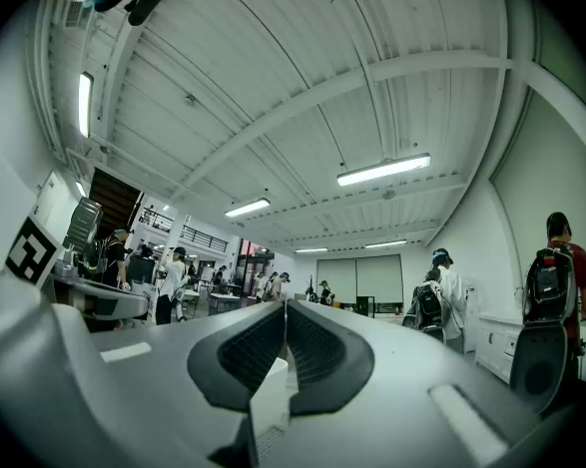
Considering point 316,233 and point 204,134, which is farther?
point 316,233

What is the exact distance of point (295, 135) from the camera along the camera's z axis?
155.8 centimetres

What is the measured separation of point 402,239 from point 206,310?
5728 millimetres

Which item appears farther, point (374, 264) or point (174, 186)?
point (374, 264)

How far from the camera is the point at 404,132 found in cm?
130.6

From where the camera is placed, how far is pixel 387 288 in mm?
4308

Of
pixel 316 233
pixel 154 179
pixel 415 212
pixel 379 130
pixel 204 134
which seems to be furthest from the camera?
pixel 316 233

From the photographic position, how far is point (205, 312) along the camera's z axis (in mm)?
3416

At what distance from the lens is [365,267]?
4.78m

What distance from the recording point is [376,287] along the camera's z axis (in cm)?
446.5

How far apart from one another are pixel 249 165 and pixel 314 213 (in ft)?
4.87

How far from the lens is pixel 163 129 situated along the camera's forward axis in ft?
4.35

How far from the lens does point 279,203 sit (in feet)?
9.87

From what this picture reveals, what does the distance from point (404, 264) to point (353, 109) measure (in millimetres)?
4863

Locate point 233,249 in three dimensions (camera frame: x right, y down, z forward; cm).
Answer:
(-216.1, 58.9, 520.7)

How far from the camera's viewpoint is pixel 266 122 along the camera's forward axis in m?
1.26

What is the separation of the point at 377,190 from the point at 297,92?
76.51 inches

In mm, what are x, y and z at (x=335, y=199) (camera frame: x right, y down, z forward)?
(796, -642, 2702)

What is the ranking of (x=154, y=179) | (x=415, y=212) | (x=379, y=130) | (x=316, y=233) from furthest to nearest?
(x=316, y=233), (x=415, y=212), (x=154, y=179), (x=379, y=130)

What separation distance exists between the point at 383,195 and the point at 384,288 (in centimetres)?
373.7

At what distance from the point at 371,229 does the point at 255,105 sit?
3841 mm

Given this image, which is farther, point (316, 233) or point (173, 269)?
point (316, 233)

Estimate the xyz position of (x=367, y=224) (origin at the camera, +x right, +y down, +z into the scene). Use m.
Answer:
(1.896, -0.243, 3.619)
